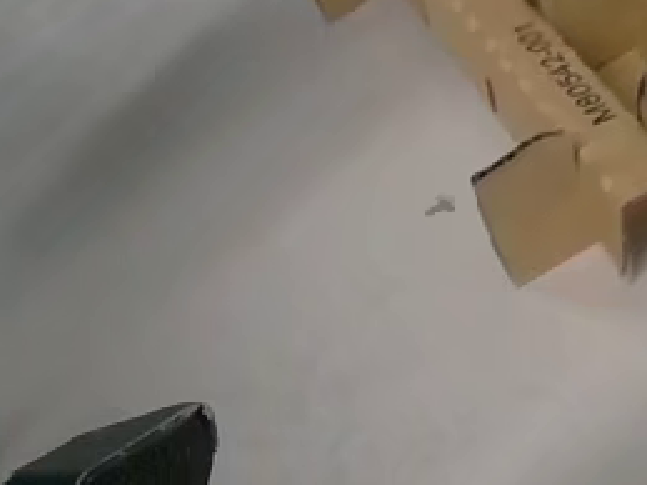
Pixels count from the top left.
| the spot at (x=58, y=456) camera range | 3 inches |
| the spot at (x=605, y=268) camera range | 10 inches |
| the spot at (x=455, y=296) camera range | 10 inches |
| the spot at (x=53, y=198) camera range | 14 inches |
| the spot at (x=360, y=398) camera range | 10 inches |
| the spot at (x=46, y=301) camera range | 12 inches |
